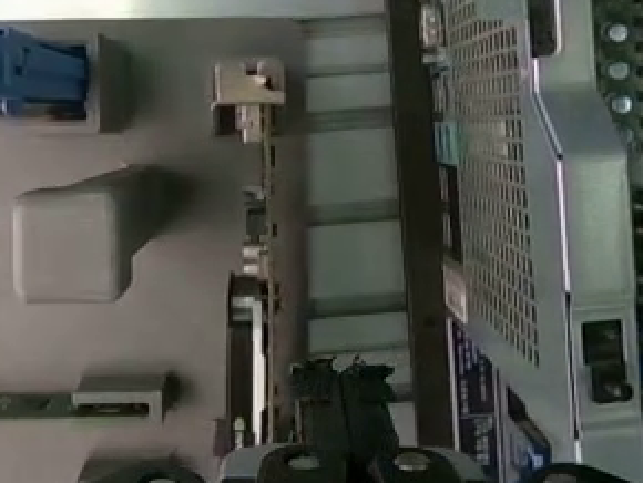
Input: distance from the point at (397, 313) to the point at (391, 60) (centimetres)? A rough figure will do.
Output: 11 cm.
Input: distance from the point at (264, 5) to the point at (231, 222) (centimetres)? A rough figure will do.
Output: 9 cm.
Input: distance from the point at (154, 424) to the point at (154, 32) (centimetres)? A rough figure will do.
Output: 17 cm.
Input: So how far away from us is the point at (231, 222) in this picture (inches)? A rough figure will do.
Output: 14 in.
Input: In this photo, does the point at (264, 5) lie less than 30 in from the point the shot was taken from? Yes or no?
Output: Yes.
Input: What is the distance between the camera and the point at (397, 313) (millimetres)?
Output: 383 mm.
